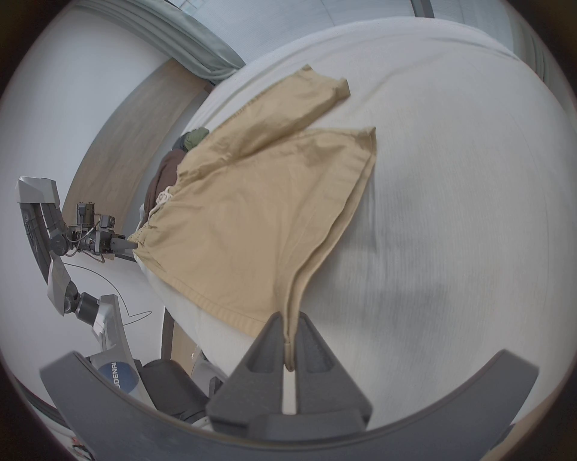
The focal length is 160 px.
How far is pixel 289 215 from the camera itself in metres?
0.172

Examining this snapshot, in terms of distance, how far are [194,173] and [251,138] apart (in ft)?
0.460

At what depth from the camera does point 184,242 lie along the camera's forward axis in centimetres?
23.4

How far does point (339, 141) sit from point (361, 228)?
111 mm

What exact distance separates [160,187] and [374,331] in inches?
25.97

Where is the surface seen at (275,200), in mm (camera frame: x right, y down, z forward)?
(-15, -36, 186)

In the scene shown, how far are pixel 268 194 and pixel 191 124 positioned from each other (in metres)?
0.949

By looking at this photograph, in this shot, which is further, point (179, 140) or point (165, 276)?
point (179, 140)

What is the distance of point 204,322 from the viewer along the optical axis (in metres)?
0.202

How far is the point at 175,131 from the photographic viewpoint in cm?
79.2

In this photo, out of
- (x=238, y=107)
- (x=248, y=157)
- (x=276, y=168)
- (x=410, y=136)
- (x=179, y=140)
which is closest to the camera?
(x=410, y=136)

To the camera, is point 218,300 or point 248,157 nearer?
point 218,300

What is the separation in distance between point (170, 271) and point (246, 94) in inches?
22.91

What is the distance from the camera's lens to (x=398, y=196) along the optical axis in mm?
122

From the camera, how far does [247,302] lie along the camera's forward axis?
0.511 ft

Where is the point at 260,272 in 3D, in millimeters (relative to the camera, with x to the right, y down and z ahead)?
(-30, 45, 162)

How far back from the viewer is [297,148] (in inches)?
7.71

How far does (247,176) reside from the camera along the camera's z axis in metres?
0.226

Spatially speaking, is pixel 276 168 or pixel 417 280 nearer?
pixel 417 280

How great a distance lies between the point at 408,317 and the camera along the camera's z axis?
0.092 m

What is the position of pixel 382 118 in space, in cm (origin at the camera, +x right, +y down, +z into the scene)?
(11.9, -14.0, 14.9)

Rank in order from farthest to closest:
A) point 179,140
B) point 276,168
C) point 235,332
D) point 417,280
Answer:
point 179,140 → point 276,168 → point 235,332 → point 417,280

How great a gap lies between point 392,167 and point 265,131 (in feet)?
0.641
